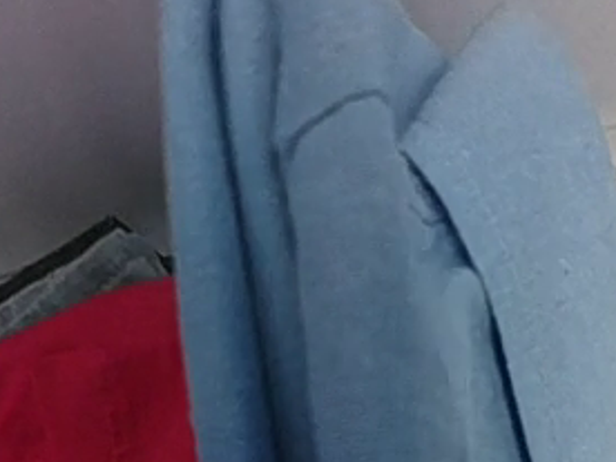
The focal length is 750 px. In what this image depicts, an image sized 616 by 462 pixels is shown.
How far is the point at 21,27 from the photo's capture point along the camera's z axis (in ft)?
0.756

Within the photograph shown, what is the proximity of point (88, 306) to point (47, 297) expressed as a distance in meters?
0.035

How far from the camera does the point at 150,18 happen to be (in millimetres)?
240

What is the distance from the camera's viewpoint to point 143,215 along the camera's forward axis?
0.344 metres

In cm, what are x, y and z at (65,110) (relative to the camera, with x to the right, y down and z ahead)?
(-9.0, -4.7, 27.2)

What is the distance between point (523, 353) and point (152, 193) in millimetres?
249

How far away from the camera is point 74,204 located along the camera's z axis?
12.89 inches

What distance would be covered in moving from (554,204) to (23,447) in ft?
0.592

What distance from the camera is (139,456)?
0.702 ft

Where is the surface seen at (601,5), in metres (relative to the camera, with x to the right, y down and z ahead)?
(0.105, -0.085, 0.254)

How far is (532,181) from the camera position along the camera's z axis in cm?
11.4

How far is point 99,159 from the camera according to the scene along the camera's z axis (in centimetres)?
30.2

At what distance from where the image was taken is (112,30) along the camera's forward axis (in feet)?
0.790

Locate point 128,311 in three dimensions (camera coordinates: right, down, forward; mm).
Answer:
(-56, 24, 230)

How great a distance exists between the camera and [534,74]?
0.120 meters
